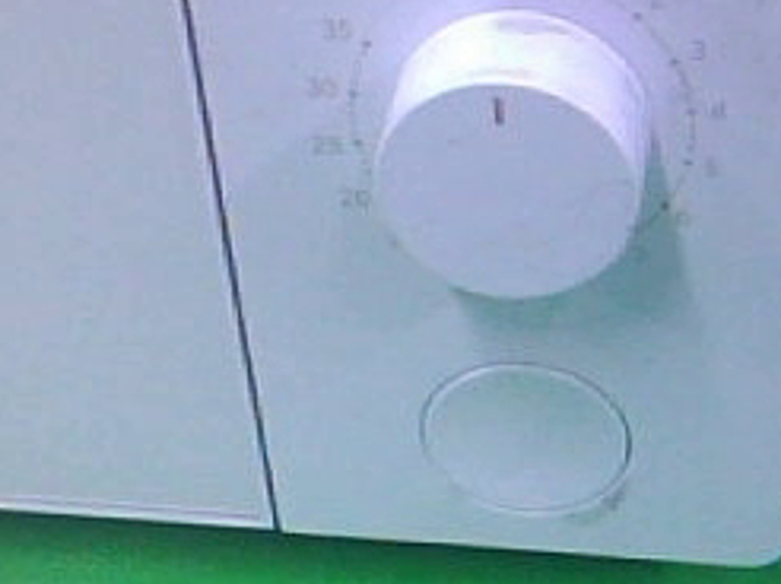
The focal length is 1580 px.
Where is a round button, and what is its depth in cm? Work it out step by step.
Location: (531, 439)
Edges: (425, 432), (630, 451)
Apparent size = sqrt((630 - 425)^2 + (451 - 432)^2) = 206 px
Real size ≈ 3.5 cm
Depth = focal length * real size / apparent size = 1580 * 3.5 / 206 = 26.8 cm
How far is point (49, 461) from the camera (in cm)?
28.5
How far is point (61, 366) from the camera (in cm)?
26.8
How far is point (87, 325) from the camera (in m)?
0.260
